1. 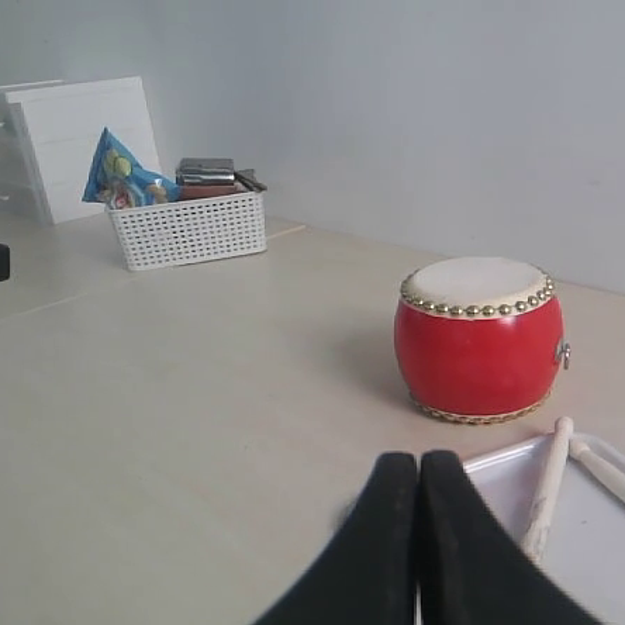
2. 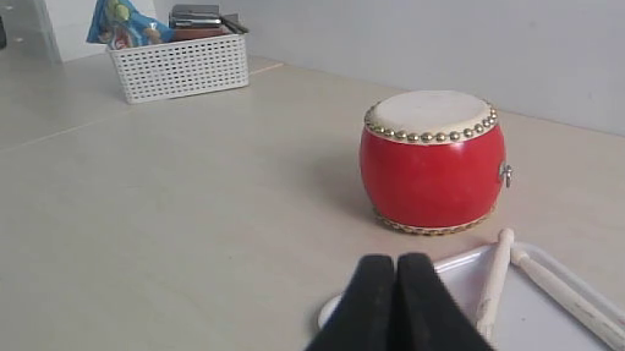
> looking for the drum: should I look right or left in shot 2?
right
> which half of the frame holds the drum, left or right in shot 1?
right
